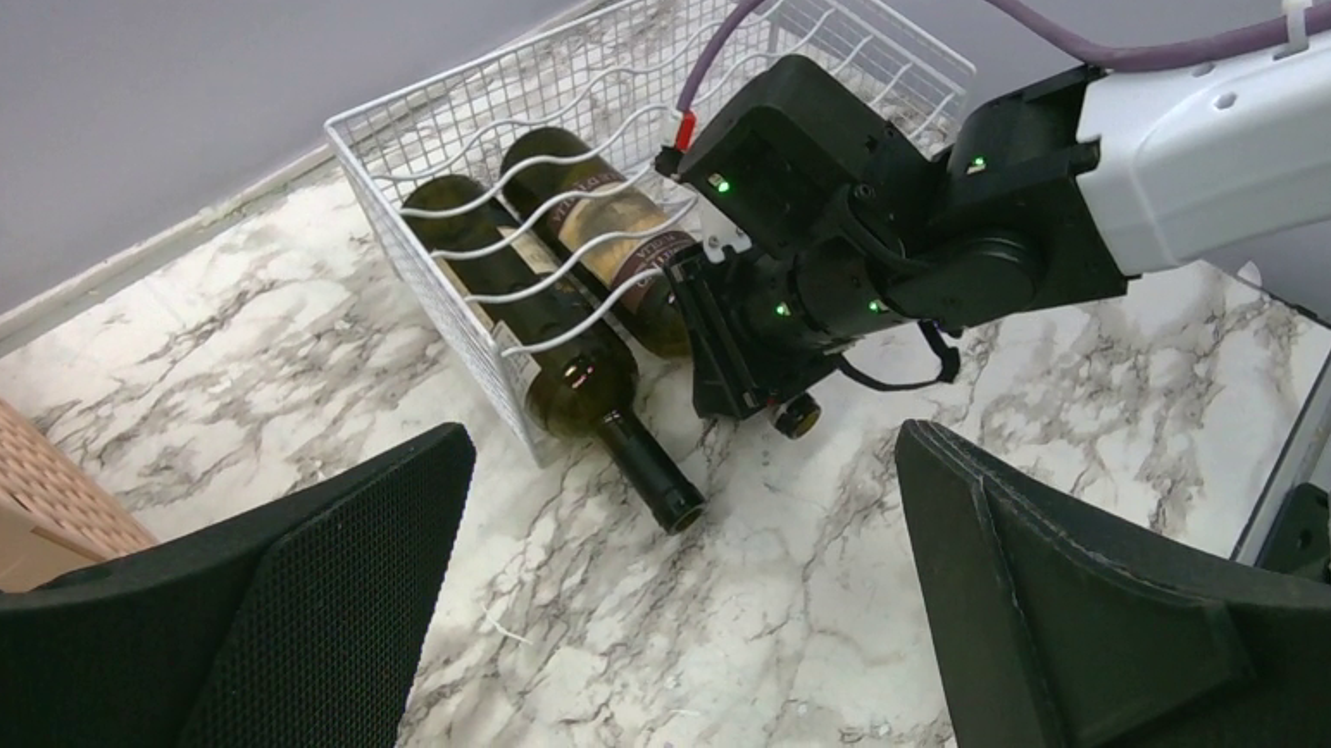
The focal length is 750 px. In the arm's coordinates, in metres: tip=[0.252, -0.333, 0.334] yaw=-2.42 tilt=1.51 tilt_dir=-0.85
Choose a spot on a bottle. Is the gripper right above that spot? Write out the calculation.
Bottle: at (576, 378)
Where the gripper would land: (672, 722)
Error right in the picture ≈ -0.063 m
Error up in the picture ≈ 0.170 m
Picture right, in the arm's axes = (cos(yaw), sin(yaw)) = (cos(-2.42), sin(-2.42)) = (-0.751, -0.661)
Picture up, in the arm's axes = (-sin(yaw), cos(yaw)) = (0.661, -0.751)
Move = error right * picture right + error up * picture up = -0.063 * (-0.751, -0.661) + 0.170 * (0.661, -0.751) = (0.160, -0.086) m
New position = tip + move = (0.252, -0.333) + (0.160, -0.086) = (0.412, -0.419) m
Distance to move = sqrt(0.160^2 + (-0.086)^2) = 0.182 m
Lined up (within 0.02 m)? 0.182 >= 0.02, so no
